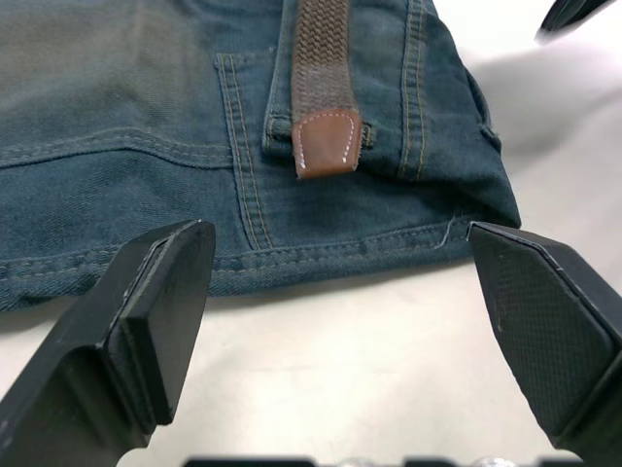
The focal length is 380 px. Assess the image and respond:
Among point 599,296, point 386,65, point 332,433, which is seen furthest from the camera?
point 386,65

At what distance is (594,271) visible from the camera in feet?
0.225

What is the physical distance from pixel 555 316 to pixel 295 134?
141 mm

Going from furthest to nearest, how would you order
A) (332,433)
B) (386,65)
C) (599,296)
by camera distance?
1. (386,65)
2. (332,433)
3. (599,296)

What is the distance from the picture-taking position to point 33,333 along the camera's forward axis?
15.2 centimetres

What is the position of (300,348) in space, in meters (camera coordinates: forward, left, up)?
(0.173, 0.004, -0.052)

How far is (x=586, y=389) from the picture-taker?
0.198ft

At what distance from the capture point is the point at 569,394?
0.064 metres

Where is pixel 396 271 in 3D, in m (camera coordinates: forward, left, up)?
(0.195, -0.044, -0.020)

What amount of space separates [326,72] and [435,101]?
6.3 cm

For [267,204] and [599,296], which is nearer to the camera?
[599,296]

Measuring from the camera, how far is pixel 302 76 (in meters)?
0.200

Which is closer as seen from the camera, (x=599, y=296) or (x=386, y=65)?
(x=599, y=296)

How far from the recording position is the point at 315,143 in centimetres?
18.0

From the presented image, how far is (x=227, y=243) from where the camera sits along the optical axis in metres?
0.178

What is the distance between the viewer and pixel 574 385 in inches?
2.47

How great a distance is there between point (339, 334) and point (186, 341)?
11.0cm

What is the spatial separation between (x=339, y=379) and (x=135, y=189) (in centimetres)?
12.6

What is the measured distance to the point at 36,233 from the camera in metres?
0.156

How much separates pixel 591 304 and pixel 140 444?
81 mm

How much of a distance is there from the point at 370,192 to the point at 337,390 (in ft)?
0.314

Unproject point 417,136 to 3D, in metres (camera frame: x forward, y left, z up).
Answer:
(0.196, -0.055, 0.049)

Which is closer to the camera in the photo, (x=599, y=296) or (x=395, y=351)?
(x=599, y=296)
